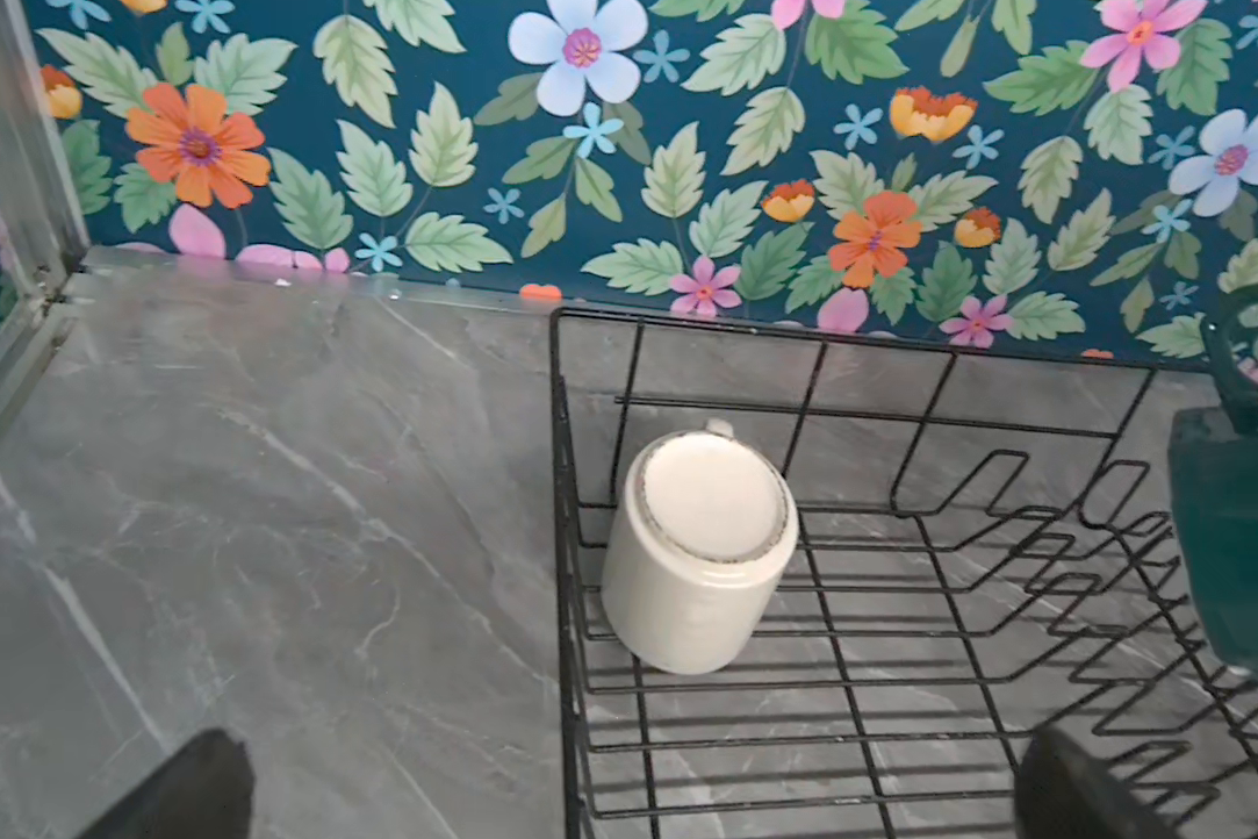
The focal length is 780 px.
Compared with the white mug at 706,508, is the rack at 791,794 down or up in the picture? down
Is the white mug at 706,508 wider than a width of 10 cm? Yes or no? no
